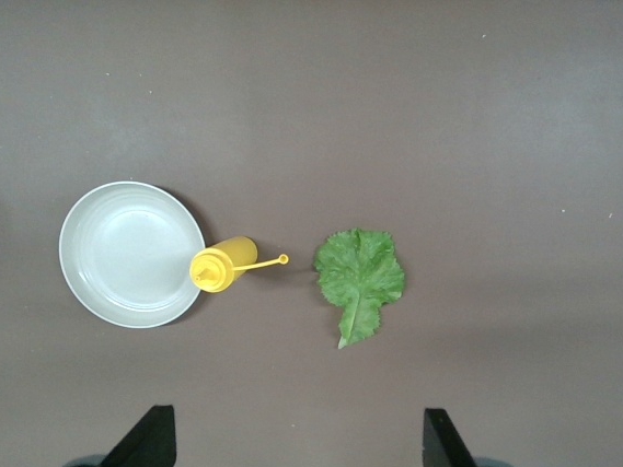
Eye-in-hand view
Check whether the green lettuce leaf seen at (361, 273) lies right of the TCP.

Yes.

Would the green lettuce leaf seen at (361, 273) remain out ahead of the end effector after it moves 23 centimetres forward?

Yes.

